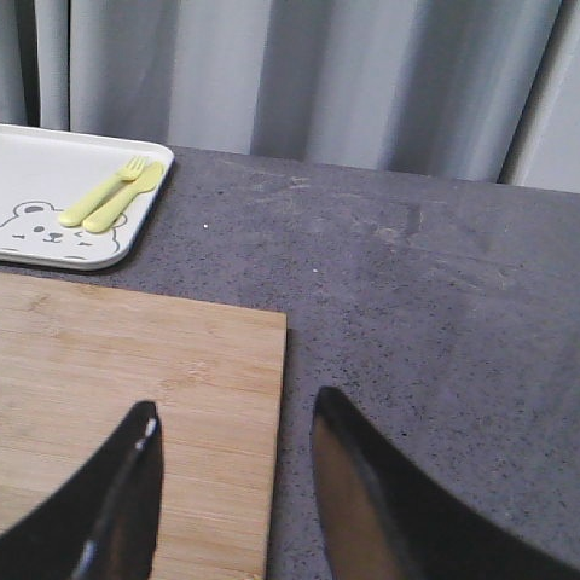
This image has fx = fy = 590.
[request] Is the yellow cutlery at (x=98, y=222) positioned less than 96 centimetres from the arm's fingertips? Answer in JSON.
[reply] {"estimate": true}
